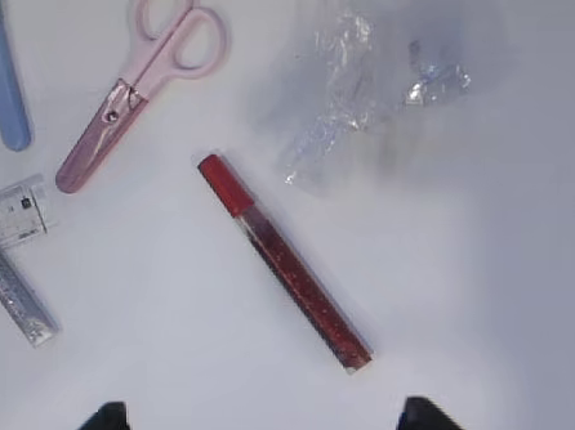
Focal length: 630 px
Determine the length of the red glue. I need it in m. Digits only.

0.131

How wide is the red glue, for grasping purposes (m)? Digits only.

0.016

